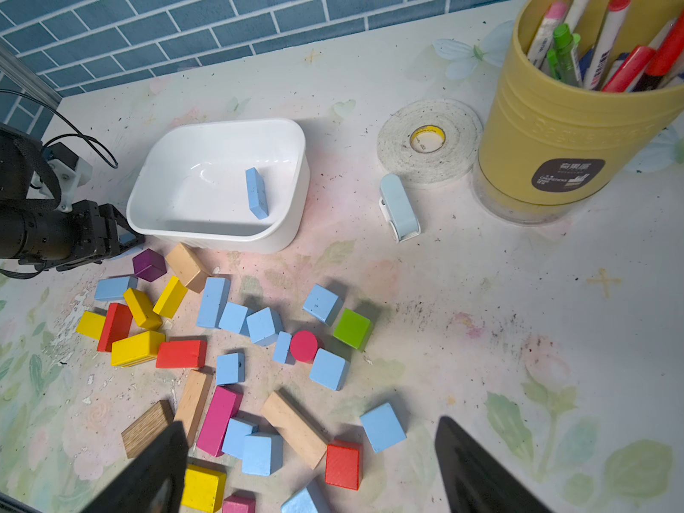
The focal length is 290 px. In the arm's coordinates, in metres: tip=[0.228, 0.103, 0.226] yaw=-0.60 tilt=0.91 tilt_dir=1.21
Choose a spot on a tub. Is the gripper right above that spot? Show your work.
Tub: pixel (191, 191)
Going straight down, the gripper lands at: (367, 413)
Error right in the picture ≈ -0.260 m
Error up in the picture ≈ 0.299 m
Picture right, in the arm's axes = (cos(yaw), sin(yaw)) = (cos(-0.60), sin(-0.60)) = (0.825, -0.565)
Picture up, in the arm's axes = (-sin(yaw), cos(yaw)) = (0.565, 0.825)
Move = error right × picture right + error up × picture up = -0.260 × (0.825, -0.565) + 0.299 × (0.565, 0.825) = (-0.046, 0.394) m
Goal = tip + move = (0.228, 0.103) + (-0.046, 0.394) = (0.182, 0.497) m
Distance to move = √((-0.046)² + 0.394²) = 0.397 m
Lined up (within 0.02 m)? 0.397 ≥ 0.02, so no
